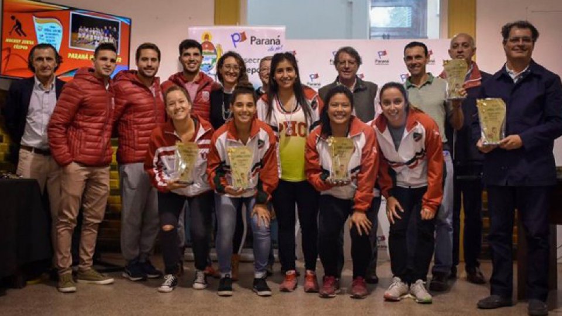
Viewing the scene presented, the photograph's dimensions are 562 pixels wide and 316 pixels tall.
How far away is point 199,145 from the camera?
383cm

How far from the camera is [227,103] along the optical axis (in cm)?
423

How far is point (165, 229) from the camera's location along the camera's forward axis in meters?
3.77

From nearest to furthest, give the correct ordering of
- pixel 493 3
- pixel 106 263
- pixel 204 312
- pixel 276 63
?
1. pixel 204 312
2. pixel 276 63
3. pixel 106 263
4. pixel 493 3

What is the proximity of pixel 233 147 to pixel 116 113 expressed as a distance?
1040mm

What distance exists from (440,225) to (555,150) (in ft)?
7.48

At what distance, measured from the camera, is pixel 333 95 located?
3.62 meters

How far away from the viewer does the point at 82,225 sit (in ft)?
13.1

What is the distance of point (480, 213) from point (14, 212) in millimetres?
3288

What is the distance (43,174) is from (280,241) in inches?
71.5

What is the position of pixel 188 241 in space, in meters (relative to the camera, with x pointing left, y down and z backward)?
(0.87, 0.78, -5.35)

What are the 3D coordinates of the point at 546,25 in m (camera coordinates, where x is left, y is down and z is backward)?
(-2.61, -1.30, -5.59)

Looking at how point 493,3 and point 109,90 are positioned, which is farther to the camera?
point 493,3

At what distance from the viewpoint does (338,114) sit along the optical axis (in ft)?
11.8

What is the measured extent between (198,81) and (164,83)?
10.5 inches

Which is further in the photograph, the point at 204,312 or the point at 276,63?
the point at 276,63

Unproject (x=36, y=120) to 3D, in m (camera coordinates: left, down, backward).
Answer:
(1.80, -0.28, -4.19)

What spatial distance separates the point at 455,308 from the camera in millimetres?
3400

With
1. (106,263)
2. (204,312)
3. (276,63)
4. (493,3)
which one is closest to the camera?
(204,312)

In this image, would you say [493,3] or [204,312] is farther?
[493,3]

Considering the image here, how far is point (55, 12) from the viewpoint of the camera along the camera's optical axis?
5.55 m

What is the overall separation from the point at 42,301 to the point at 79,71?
1.55m

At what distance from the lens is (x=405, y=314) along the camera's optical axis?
3.22m
